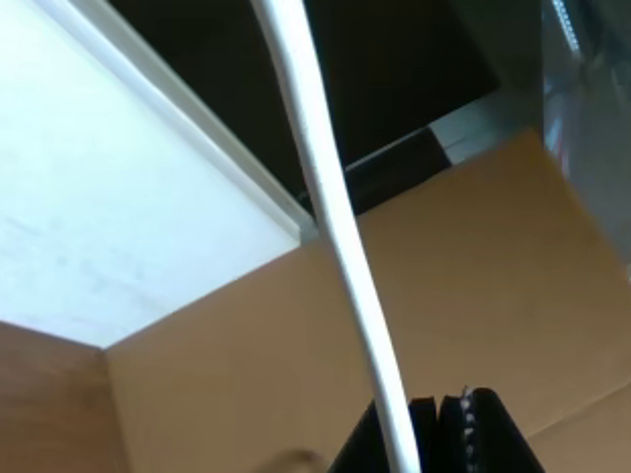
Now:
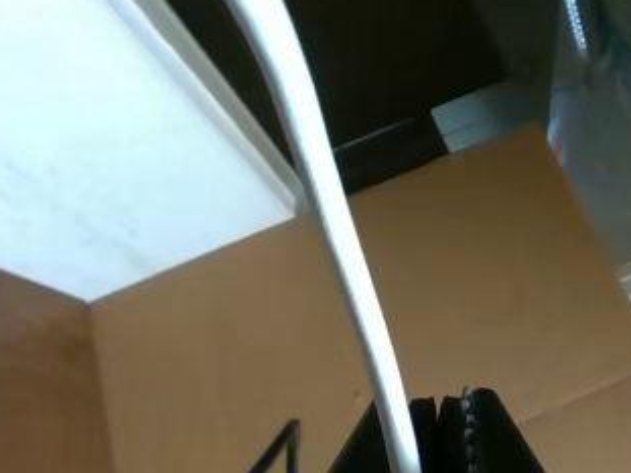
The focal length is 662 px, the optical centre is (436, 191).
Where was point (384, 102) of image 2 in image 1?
[378, 122]
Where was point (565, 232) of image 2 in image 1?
[569, 235]
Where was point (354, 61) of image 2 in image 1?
[345, 85]
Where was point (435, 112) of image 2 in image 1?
[433, 126]
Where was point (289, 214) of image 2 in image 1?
[294, 243]
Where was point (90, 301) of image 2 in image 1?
[105, 347]
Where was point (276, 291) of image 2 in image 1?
[288, 320]
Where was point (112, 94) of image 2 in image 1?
[105, 141]
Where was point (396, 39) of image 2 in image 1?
[385, 59]
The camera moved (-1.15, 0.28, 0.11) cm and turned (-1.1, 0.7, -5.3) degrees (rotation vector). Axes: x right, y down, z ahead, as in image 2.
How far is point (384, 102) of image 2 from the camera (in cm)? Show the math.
Same point in image 1: (378, 122)
Lens distortion: small
Corrected for the turn = (378, 122) rotated by (1.1, -0.7, 5.3) degrees = (377, 104)
Parallax in x = 377 − 384 = -7 px, too small to triangulate
Depth ≈ 109.9 cm
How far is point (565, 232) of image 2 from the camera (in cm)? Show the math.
Same point in image 1: (569, 235)
Lens distortion: small
Corrected for the turn = (569, 235) rotated by (1.1, -0.7, 5.3) degrees = (556, 234)
Parallax in x = 556 − 565 = -9 px, too small to triangulate
Depth ≈ 97.2 cm
